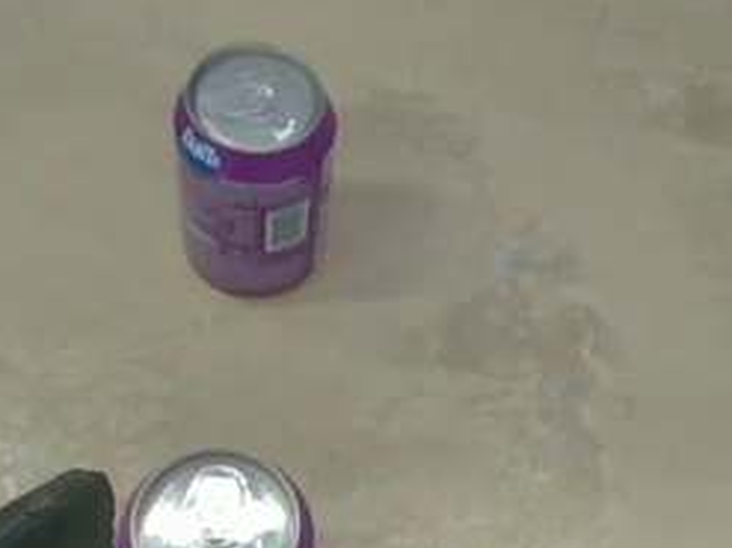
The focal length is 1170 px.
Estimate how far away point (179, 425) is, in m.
0.513
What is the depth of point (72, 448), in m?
0.501
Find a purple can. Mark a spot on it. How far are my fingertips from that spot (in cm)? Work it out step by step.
Where the fingertips would meet: pixel (458, 488), depth ~ 15.0 cm
Purple can: pixel (253, 119), depth ~ 45.2 cm
Forward = object depth - fingertip depth = 45.2 - 15.0 = 30.2 cm
Right of the fingertips ~ -8.2 cm
Down from the fingertips ~ -11.1 cm
Distance = sqrt(forward**2 + right**2 + down**2) = sqrt(30.2**2 + (-8.2)**2 + (-11.1)**2) = 33.2 cm
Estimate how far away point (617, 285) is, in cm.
58.3
